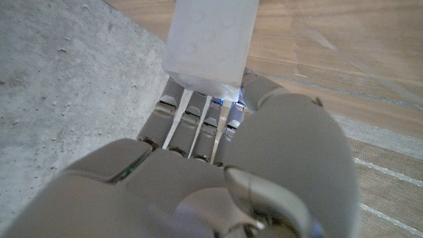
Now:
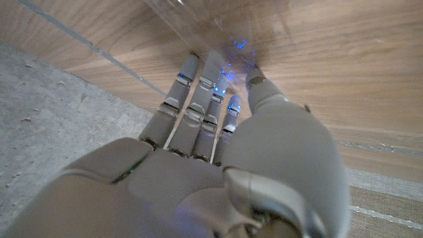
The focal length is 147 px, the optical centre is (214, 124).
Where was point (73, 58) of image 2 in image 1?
out of view
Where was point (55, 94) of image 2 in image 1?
[82, 21]
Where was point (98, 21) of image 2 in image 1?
out of view
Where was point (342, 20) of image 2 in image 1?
out of view
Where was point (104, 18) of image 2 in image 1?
out of view
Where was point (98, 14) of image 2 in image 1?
out of view
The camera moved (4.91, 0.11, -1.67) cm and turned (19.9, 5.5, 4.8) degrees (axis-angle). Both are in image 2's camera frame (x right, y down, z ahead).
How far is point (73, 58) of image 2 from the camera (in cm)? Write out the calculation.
Same point in image 1: out of view, so can't triangulate
Depth by eye ≈ 23.5 cm
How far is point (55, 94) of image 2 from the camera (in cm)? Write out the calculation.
Same point in image 1: (82, 21)
Lens distortion: small, but non-square pixels can throw off triangulation
Depth by eye ≈ 31.7 cm
